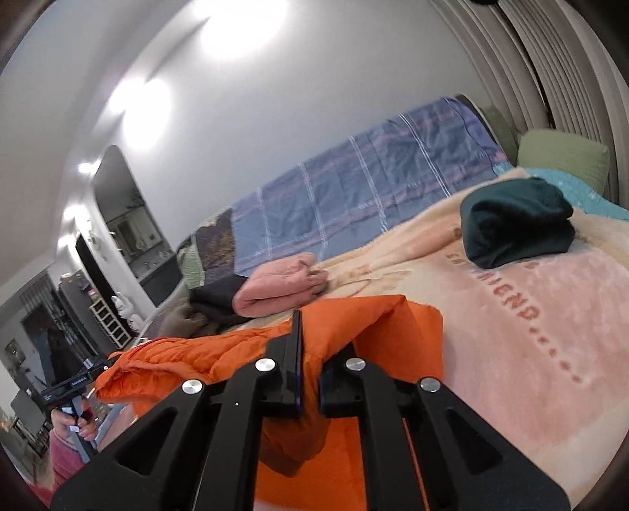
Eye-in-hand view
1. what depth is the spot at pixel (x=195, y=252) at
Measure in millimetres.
about 1649 mm
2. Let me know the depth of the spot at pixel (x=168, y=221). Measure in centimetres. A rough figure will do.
about 181 cm
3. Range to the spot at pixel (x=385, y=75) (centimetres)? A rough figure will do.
about 105 cm
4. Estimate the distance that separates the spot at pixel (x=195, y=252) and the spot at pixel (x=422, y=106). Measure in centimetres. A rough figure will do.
about 173 cm
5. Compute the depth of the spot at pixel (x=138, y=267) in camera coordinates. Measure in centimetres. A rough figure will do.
about 316 cm
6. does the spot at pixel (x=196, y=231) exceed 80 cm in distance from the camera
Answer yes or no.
yes
